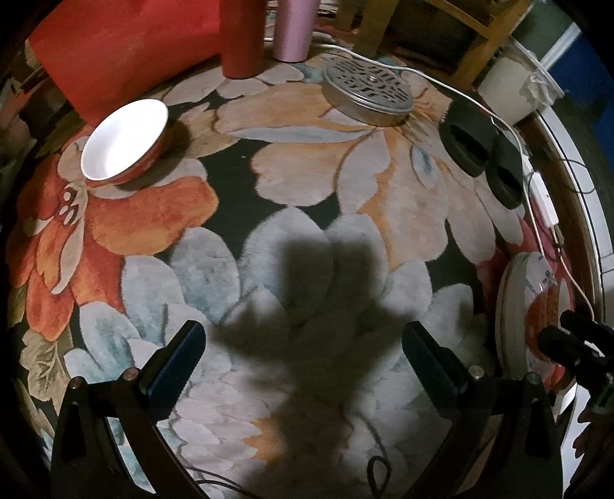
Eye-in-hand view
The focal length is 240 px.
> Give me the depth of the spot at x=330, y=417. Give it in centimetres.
17.6 cm.
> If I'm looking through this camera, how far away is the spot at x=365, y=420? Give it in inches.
Somewhere near 7.0 in.
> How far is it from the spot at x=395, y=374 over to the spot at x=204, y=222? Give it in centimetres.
Somewhere around 23.1 cm.
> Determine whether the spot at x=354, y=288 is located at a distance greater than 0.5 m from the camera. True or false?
false
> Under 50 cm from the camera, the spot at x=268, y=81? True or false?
true
